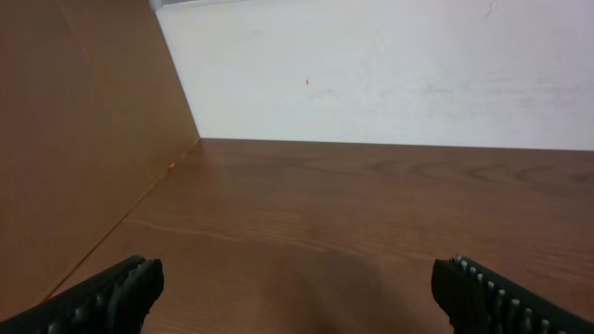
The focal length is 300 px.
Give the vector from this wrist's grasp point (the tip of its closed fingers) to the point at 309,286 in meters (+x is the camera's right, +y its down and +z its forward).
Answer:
(0.017, 0.154, 0.380)

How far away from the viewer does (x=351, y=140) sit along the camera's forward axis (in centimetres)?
78.8

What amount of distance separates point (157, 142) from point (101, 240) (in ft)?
0.828

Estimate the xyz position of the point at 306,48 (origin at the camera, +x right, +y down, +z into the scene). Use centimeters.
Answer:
(1.7, -26.6, 67.3)

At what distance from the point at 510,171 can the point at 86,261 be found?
2.862 feet

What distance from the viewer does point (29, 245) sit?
475 mm

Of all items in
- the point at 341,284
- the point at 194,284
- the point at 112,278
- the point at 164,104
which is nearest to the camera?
the point at 112,278

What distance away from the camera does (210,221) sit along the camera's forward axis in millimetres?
620

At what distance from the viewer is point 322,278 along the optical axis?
483 millimetres

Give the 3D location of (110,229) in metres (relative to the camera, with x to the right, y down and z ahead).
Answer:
(-0.391, 0.129, 0.621)

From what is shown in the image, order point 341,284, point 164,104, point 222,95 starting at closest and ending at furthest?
point 341,284 → point 164,104 → point 222,95

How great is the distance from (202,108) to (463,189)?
0.678 m

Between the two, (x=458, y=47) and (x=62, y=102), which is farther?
(x=458, y=47)

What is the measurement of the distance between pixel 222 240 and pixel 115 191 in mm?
258

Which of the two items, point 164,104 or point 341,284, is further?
point 164,104

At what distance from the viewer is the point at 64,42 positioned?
50.9 centimetres

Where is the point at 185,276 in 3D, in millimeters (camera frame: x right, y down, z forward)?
(-197, 188, 519)

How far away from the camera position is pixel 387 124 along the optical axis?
735 millimetres

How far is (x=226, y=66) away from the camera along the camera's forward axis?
2.444 ft

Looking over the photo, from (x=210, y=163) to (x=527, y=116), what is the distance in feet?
2.463

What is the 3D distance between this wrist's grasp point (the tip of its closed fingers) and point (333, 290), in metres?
0.404

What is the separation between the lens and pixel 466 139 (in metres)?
0.709

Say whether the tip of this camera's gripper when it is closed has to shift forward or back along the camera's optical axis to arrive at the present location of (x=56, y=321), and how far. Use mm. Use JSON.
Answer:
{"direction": "back", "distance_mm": 36}

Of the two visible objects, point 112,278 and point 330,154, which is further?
point 330,154

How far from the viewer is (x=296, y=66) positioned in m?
0.704

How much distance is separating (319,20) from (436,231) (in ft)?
1.567

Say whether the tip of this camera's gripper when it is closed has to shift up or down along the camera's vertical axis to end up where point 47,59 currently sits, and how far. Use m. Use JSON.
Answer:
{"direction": "up", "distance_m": 0.209}
